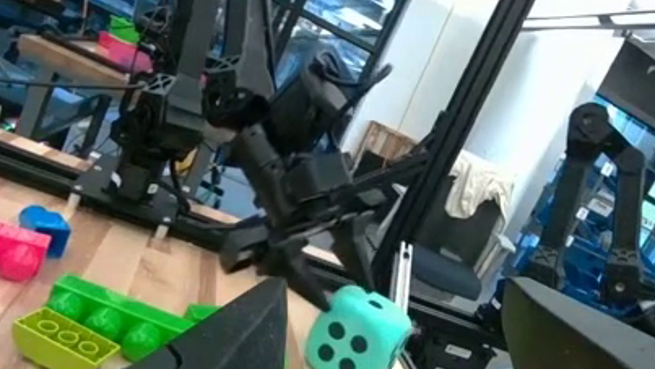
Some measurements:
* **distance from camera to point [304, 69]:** 532mm
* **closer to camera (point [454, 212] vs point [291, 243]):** point [291, 243]
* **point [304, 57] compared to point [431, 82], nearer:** point [304, 57]
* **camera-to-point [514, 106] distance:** 4013mm
